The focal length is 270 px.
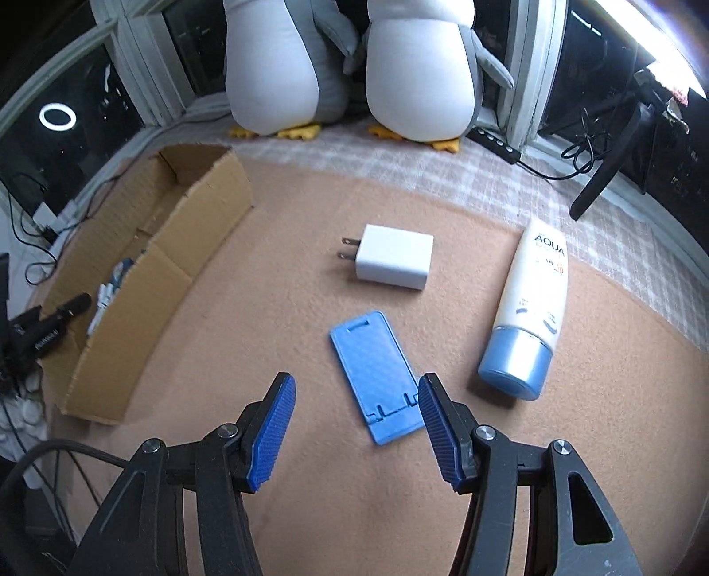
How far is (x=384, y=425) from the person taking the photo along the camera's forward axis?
0.477 feet

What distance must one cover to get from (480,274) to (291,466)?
0.180 metres

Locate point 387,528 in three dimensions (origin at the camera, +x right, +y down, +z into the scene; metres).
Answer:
(0.019, 0.128, 0.120)

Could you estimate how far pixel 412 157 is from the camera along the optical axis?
0.250 meters

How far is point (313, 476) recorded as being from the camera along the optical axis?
0.452ft

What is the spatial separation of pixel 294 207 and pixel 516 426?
244 mm

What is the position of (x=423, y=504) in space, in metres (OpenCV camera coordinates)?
(0.039, 0.114, 0.125)

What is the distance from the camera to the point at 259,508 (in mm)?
130

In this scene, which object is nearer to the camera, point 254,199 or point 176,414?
point 176,414

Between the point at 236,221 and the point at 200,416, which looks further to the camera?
the point at 236,221

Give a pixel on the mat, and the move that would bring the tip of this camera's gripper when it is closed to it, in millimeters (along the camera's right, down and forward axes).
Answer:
(266,310), offset (-65, -34, 58)

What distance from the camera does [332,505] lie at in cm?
12.9

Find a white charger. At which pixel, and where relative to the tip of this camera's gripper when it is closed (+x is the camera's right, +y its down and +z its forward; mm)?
[395,256], offset (24, -69, 40)

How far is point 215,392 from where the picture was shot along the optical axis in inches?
6.48

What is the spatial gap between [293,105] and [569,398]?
0.382 metres

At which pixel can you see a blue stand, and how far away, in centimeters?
(377,377), 15.6 centimeters

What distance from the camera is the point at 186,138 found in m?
0.362

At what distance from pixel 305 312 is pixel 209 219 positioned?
0.367 feet

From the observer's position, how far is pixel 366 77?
215 mm

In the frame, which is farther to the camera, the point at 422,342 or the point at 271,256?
the point at 271,256
